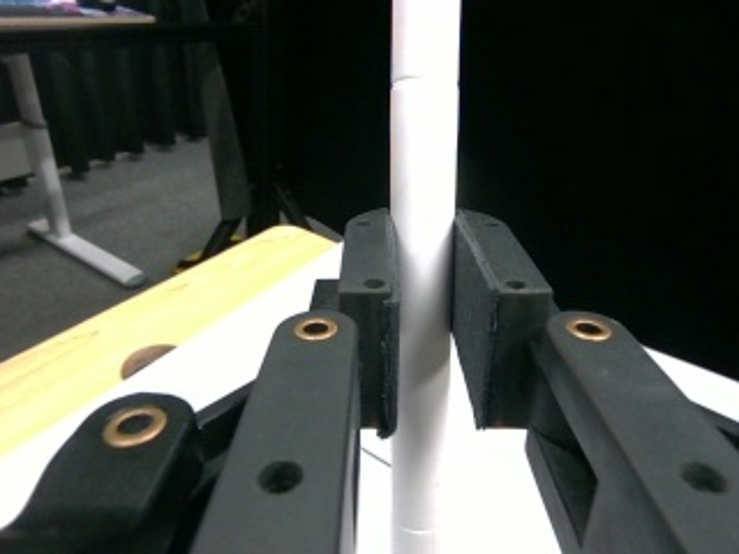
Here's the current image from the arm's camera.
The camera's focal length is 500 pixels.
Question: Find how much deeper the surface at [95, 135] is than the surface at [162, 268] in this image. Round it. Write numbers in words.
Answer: Fifty-five centimetres.

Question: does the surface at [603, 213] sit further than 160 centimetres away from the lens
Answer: No.

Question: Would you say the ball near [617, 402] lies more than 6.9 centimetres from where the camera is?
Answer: Not in view.

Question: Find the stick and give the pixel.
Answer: [426, 231]

